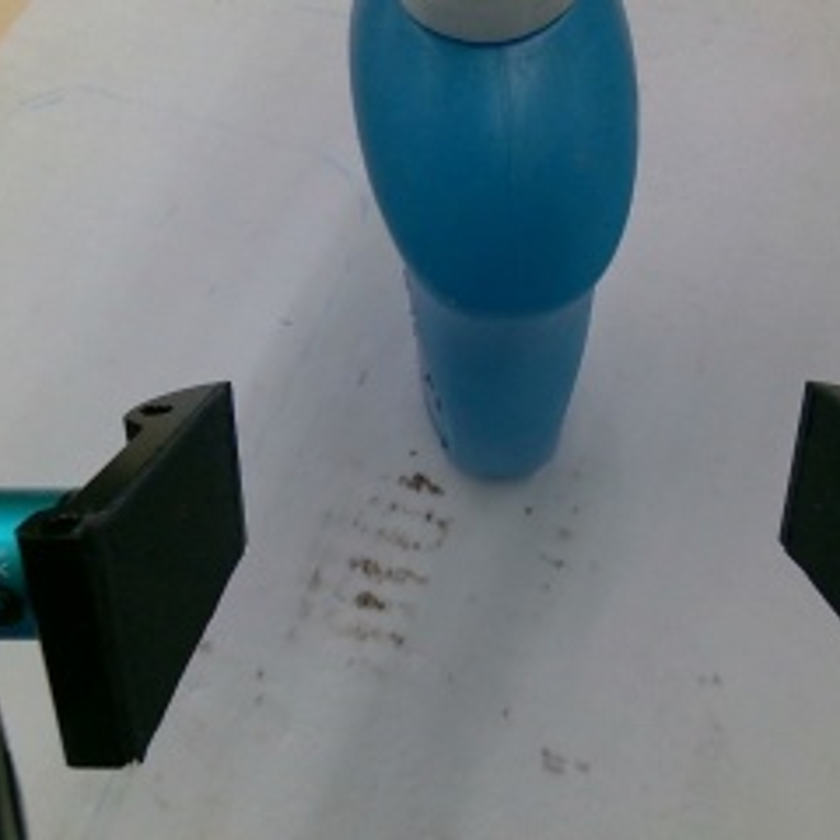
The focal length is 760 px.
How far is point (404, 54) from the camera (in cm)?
12.9
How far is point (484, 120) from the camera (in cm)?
12.6
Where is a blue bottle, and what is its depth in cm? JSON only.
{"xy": [491, 78], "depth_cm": 12.5}
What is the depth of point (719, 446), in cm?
27.5
